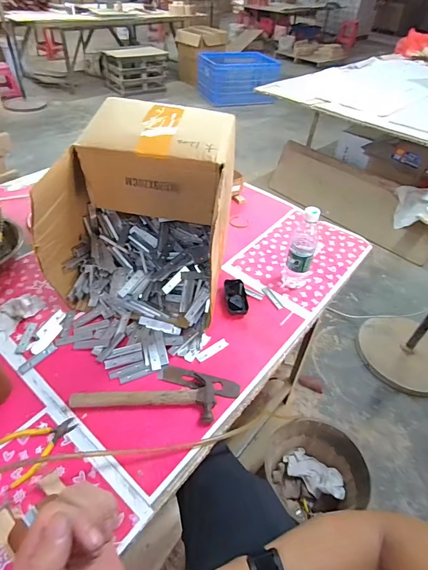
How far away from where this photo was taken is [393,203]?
1.89 meters

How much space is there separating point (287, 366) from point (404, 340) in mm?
559

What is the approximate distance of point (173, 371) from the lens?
0.71m

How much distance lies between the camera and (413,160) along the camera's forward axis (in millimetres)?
2021

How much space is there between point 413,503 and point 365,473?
292 mm

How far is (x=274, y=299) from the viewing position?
2.861 ft

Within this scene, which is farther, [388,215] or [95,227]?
[388,215]

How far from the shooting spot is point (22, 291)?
83.4 cm

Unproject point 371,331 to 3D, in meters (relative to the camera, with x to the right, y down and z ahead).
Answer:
(0.702, 0.207, 1.546)

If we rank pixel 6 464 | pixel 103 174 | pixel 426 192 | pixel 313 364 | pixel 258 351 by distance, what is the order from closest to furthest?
pixel 6 464
pixel 103 174
pixel 258 351
pixel 313 364
pixel 426 192

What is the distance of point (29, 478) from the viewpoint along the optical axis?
1.838 feet

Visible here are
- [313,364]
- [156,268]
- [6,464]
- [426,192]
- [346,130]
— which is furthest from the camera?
[346,130]

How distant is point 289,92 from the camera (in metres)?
2.03

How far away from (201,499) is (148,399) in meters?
0.20

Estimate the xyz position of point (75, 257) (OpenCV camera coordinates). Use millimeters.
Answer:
(-325, -65, 806)

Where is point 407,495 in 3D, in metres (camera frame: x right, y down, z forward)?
(0.617, 0.672, 1.108)

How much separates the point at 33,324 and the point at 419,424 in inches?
52.34

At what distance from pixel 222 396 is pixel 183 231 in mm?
410

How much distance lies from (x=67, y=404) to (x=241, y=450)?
0.65 meters

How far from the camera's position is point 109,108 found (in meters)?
0.72

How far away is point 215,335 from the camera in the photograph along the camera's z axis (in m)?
0.78

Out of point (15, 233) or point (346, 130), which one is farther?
point (346, 130)

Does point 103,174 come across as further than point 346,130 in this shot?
No
